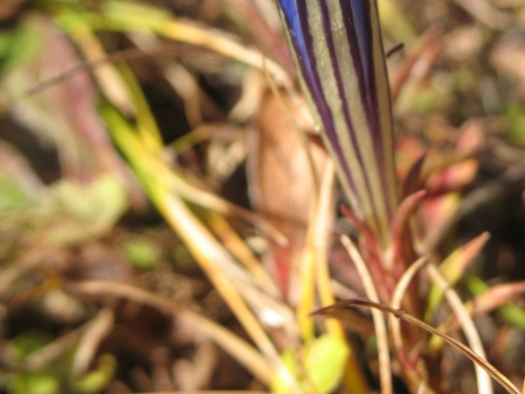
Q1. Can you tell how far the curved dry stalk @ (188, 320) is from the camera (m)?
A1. Close to 0.156 m.

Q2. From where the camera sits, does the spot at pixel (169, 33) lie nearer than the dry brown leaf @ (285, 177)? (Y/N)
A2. N

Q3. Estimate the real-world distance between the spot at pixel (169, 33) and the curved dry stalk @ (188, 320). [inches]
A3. I'd say 2.2 in.

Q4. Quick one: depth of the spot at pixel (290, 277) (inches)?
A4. Its depth is about 5.8 in.

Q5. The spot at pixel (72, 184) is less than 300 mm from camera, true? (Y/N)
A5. Y

